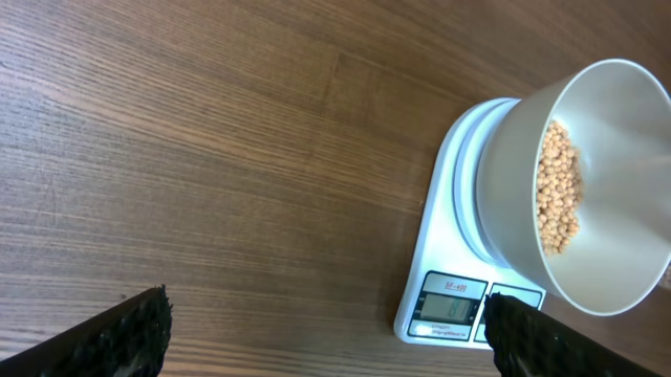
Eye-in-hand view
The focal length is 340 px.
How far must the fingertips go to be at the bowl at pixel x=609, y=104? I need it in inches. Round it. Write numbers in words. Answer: eleven inches
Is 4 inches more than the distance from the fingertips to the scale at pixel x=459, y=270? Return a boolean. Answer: false
